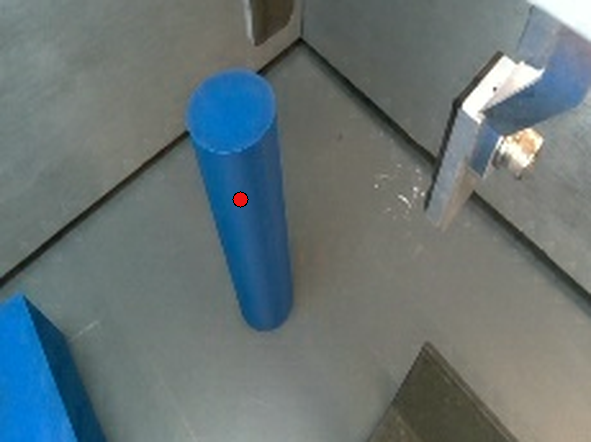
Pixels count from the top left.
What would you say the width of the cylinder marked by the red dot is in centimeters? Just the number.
3.5
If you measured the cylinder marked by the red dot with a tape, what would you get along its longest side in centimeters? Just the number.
14.7
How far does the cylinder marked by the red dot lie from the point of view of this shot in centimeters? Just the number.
19.2
